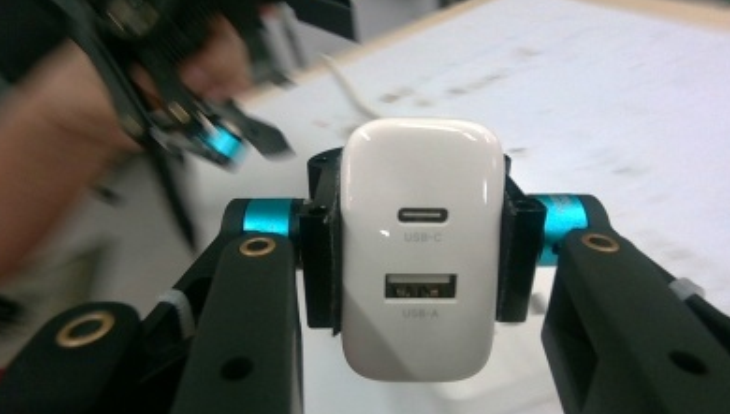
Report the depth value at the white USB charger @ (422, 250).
~9.0 centimetres
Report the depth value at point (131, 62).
~19.8 centimetres
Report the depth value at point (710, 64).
~33.3 centimetres
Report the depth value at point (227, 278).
~6.8 centimetres
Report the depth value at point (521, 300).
~9.2 centimetres
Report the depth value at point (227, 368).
~5.2 centimetres
